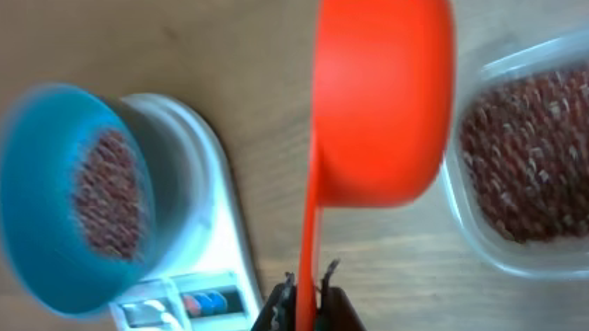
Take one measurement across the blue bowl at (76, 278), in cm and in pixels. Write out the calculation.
True size ≈ 16.9 cm
Opposite edges: (52, 86), (93, 313)
Apparent size = √((93 - 52)² + (313 - 86)²) = 231 px
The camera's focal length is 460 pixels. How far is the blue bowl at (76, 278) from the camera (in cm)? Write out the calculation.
Distance = focal length · true size / apparent size = 460 · 16.9 / 231 = 33.7 cm
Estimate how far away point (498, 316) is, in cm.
30.6
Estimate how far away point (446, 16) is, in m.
0.10
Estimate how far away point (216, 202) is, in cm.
37.0
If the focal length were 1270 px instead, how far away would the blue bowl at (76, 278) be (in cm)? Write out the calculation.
Distance = focal length · true size / apparent size = 1270 · 16.9 / 231 = 92.9 cm
